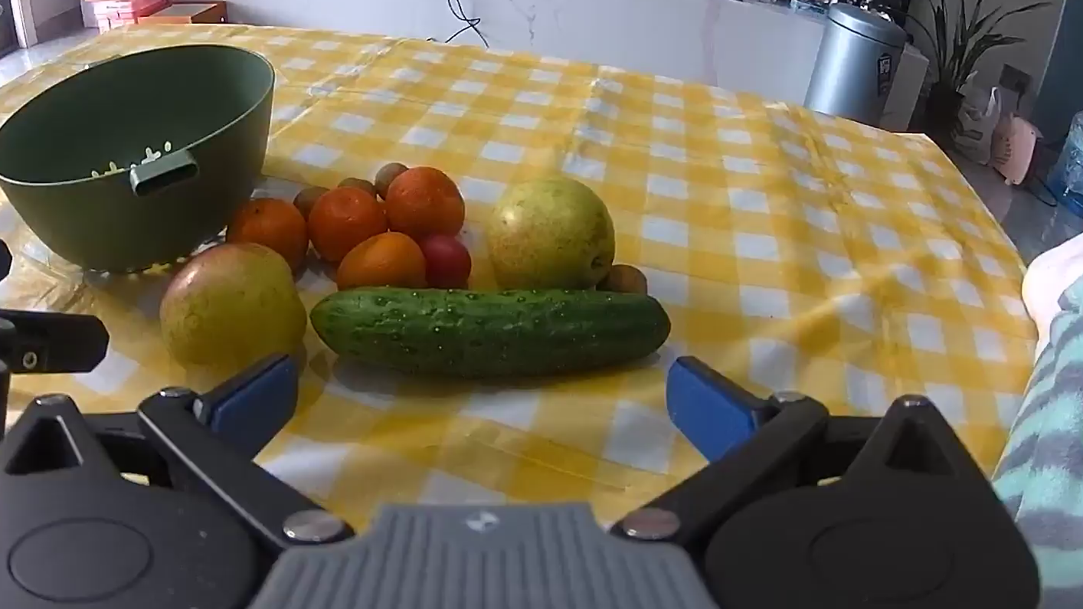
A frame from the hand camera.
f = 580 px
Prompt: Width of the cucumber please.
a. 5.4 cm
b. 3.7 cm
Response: b.

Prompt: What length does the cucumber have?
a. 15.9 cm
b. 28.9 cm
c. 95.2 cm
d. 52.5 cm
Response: a.

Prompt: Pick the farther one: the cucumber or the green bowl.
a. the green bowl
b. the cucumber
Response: a.

